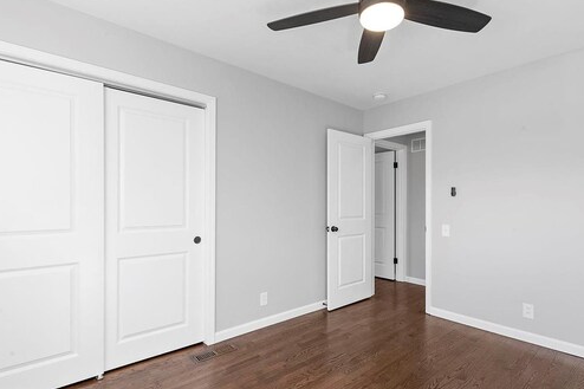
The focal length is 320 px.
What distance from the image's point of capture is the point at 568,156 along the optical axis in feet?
8.29

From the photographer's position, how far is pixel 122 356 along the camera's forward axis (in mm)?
2452

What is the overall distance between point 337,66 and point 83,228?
2.46 m

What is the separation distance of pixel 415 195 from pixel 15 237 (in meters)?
4.70

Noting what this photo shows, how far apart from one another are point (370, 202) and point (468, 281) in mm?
1479

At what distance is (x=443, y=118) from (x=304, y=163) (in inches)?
63.4

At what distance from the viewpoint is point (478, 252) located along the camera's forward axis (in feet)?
10.1

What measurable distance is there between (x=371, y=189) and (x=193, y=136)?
2.32 m

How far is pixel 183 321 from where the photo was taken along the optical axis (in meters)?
2.76

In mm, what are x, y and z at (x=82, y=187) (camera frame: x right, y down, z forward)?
(-1438, -44, 2314)

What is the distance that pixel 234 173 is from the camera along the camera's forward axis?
303cm

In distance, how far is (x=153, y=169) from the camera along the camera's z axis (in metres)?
2.62

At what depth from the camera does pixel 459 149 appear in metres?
3.26

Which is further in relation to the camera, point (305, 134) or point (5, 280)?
point (305, 134)

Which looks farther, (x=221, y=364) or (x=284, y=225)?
(x=284, y=225)

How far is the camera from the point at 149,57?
2.61m

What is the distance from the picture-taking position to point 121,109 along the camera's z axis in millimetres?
2515

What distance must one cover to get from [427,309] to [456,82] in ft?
8.19

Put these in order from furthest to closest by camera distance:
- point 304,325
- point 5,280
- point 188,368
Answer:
point 304,325 > point 188,368 > point 5,280

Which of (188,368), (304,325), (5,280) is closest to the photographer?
(5,280)

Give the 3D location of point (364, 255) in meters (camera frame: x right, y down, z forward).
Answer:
(0.96, 0.80, 4.03)

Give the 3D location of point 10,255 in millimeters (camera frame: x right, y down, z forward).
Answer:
(-1724, 384, 2077)

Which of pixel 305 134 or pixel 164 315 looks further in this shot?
pixel 305 134
